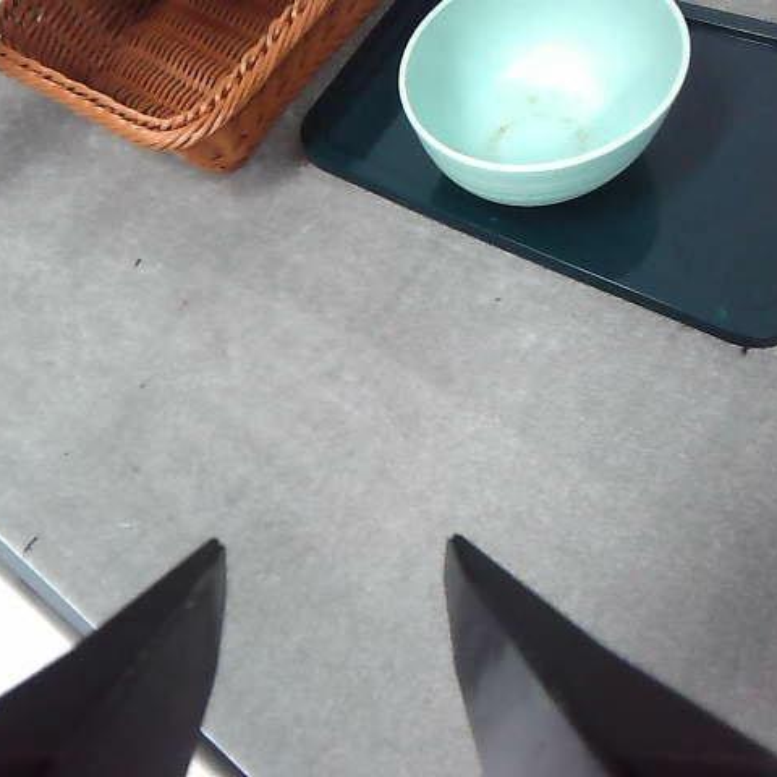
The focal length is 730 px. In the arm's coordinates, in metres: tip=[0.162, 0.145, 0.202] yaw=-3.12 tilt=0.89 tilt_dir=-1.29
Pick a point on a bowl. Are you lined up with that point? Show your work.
Bowl: at (544, 89)
Where the gripper would land if lowered straight down: (472, 679)
Offset right in the image ~ 0.060 m
Offset up in the image ~ 0.276 m
Image right, in the arm's axes = (cos(yaw), sin(yaw)) = (cos(-3.12), sin(-3.12)) = (-1.000, -0.022)
Image up, in the arm's axes = (-sin(yaw), cos(yaw)) = (0.022, -1.000)
Move = offset right * image right + offset up * image up = 0.060 * (-1.000, -0.022) + 0.276 * (0.022, -1.000) = (-0.054, -0.277) m
Goal = tip + move = (0.162, 0.145) + (-0.054, -0.277) = (0.108, -0.132) m
Length of the move = sqrt((-0.054)**2 + (-0.277)**2) = 0.282 m
Lined up (within 0.02 m)? 0.282 >= 0.02, so no
